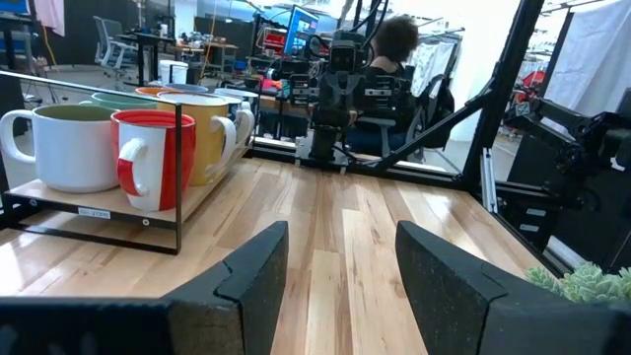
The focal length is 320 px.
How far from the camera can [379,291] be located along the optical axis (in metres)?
0.375

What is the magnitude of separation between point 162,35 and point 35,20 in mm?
1459

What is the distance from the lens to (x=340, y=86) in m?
0.556

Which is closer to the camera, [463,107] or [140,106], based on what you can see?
[140,106]

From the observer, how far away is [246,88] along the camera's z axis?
192.4 centimetres

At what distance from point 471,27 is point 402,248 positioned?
4.745 m

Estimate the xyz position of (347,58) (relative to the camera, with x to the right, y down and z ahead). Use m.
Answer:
(0.052, -0.213, 0.559)

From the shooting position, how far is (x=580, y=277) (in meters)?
0.225

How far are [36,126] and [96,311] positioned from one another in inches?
17.03

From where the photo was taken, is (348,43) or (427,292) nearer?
(427,292)

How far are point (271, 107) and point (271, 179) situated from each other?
123.0 centimetres

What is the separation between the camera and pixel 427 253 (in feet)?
0.272

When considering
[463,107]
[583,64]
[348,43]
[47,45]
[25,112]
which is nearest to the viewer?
[25,112]

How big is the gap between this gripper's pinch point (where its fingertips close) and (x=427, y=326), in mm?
37

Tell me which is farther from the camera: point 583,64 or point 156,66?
point 156,66

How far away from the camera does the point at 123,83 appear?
5.025 metres

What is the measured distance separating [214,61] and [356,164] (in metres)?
4.703

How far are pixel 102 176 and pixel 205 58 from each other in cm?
495.7

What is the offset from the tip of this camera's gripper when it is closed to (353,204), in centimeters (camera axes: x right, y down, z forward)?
(5.7, 2.7, 48.8)

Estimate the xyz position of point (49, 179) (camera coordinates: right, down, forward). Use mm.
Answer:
(-311, 0, 367)

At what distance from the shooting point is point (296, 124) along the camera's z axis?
2020 millimetres

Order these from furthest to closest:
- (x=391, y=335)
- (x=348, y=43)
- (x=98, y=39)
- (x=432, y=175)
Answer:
(x=98, y=39)
(x=432, y=175)
(x=348, y=43)
(x=391, y=335)

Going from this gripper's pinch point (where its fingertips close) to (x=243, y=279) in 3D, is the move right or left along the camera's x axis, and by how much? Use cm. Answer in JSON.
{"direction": "left", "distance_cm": 2.5}

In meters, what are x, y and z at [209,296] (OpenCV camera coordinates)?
(-0.020, 0.022, 0.059)

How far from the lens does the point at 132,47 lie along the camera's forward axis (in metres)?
4.944

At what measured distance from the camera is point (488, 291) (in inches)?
2.46

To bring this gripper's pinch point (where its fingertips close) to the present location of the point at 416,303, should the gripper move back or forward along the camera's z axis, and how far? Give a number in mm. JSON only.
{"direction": "back", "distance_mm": 19}
